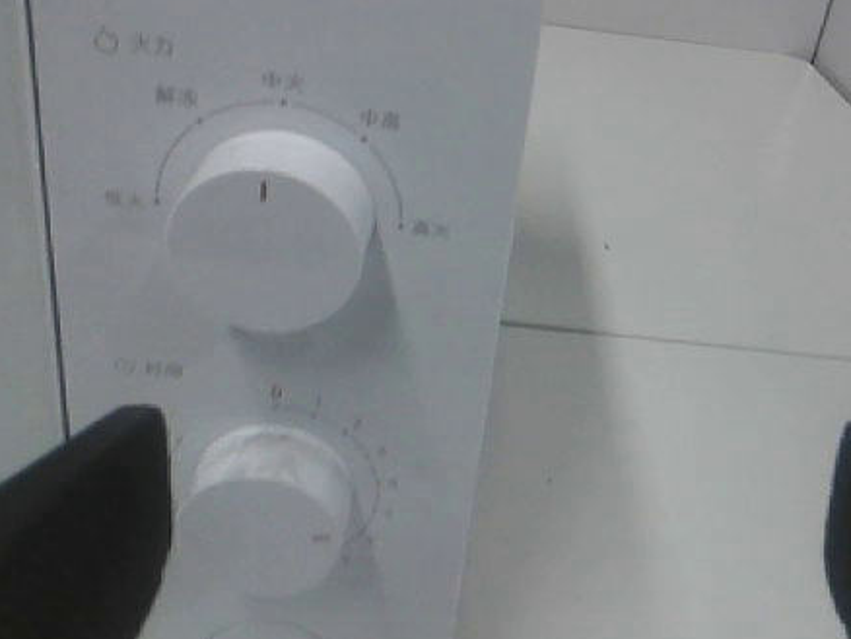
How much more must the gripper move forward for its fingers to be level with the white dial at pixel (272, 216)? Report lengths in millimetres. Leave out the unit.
67
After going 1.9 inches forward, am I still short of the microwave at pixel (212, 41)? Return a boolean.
True
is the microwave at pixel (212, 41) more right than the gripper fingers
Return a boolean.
False
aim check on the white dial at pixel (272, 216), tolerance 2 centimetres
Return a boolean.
False
